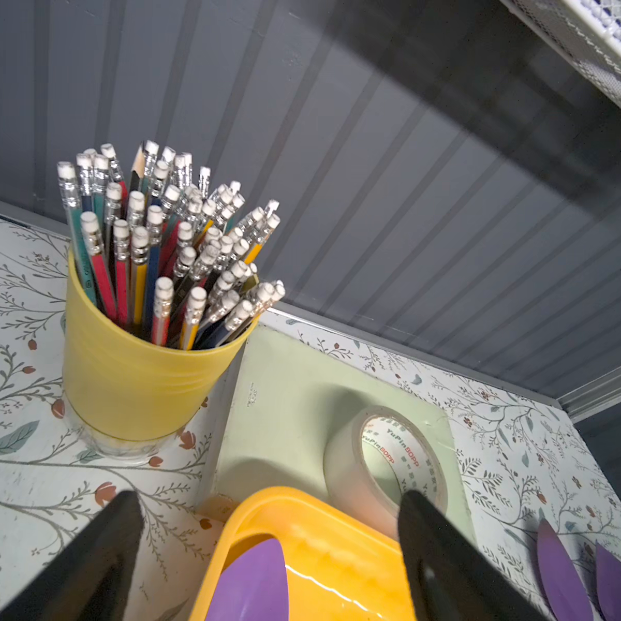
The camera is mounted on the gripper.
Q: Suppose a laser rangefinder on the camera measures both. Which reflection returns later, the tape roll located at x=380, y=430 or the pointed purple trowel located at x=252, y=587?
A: The tape roll.
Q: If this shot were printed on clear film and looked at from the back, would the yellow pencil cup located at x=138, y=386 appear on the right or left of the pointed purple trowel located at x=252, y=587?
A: Right.
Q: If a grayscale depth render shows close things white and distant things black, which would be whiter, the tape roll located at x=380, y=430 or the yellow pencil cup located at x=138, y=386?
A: The yellow pencil cup.
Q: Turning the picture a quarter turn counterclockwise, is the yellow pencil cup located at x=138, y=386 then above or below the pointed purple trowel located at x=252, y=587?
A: Below.
